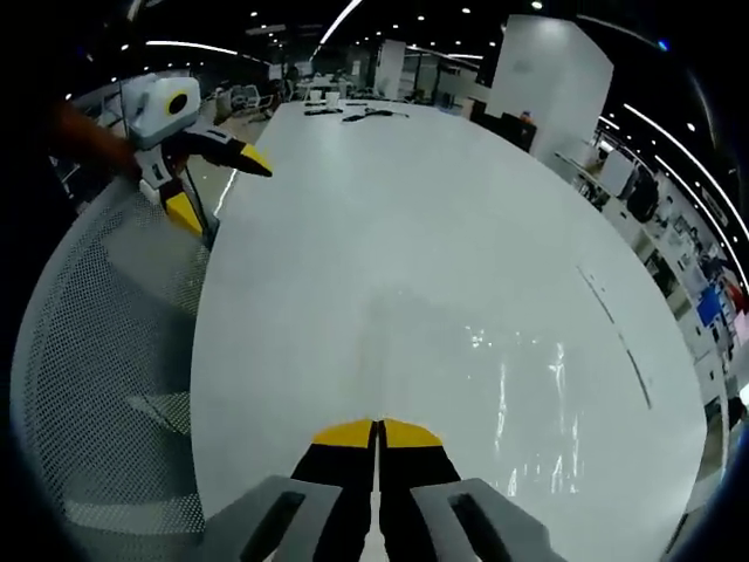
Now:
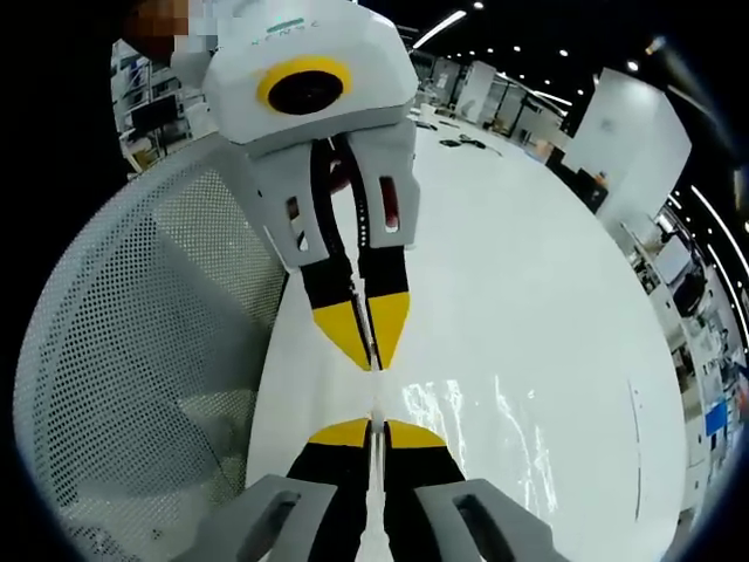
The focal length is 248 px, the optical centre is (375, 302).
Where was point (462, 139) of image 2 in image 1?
[367, 112]
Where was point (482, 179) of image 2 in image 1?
[385, 139]
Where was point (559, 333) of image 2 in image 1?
[473, 234]
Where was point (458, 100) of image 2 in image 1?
[374, 82]
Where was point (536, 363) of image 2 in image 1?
[447, 260]
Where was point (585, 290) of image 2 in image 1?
[504, 201]
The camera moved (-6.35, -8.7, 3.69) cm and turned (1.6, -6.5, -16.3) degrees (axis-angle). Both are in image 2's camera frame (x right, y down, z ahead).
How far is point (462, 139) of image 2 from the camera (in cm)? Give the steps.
Match in image 1: (367, 112)
Lens distortion: too large to triangulate
Estimated depth ≈ 78.9 cm
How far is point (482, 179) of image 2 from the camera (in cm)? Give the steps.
Match in image 1: (385, 139)
Lens distortion: too large to triangulate
Estimated depth ≈ 55.1 cm
